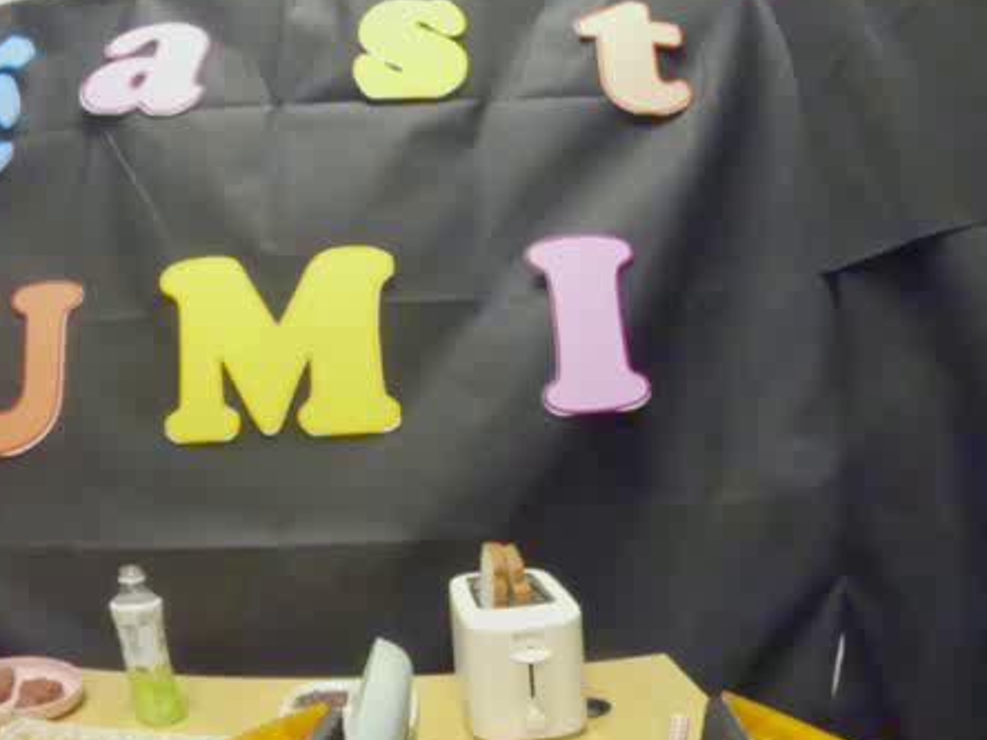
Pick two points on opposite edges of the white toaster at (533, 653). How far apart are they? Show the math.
Actual span ≈ 12.8 cm
Edge pixels: (453, 660), (582, 650)
Span in pixels = sqrt((582 - 453)^2 + (660 - 650)^2) = 129 px
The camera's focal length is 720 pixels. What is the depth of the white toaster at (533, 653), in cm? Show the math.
Depth = focal length * actual span / span in pixels = 720 * 12.8 / 129 = 71.4 cm
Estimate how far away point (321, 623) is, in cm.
95.7
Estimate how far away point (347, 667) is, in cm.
96.2
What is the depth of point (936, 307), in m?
0.80
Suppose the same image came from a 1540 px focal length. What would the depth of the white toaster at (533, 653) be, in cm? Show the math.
Depth = focal length * actual span / span in pixels = 1540 * 12.8 / 129 = 152.8 cm
